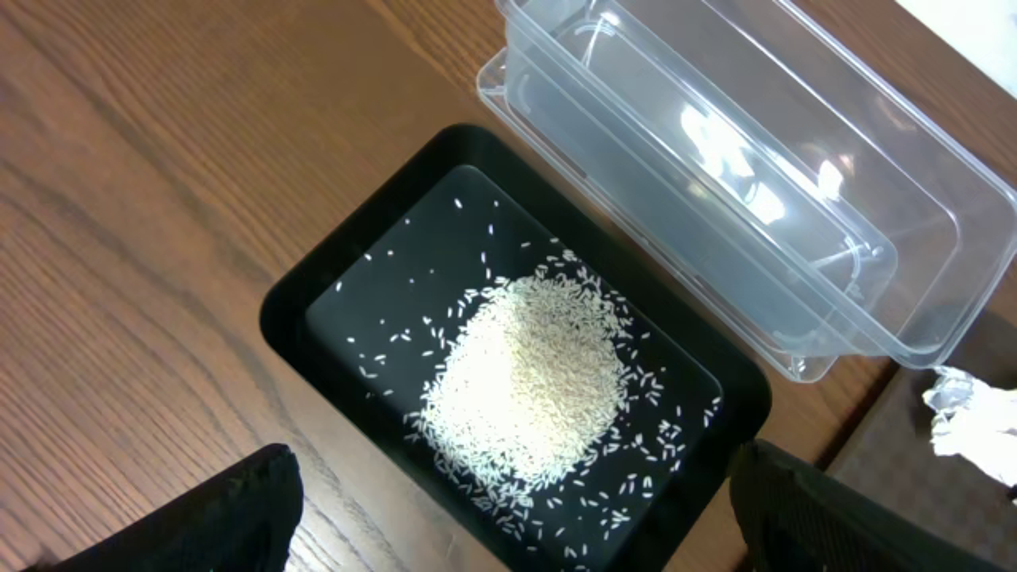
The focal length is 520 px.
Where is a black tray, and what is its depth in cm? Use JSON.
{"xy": [404, 286], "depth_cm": 34.1}
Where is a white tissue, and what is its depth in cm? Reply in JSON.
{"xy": [973, 405], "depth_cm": 34.2}
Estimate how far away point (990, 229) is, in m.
0.301
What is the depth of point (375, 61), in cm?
38.0
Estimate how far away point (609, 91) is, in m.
0.279
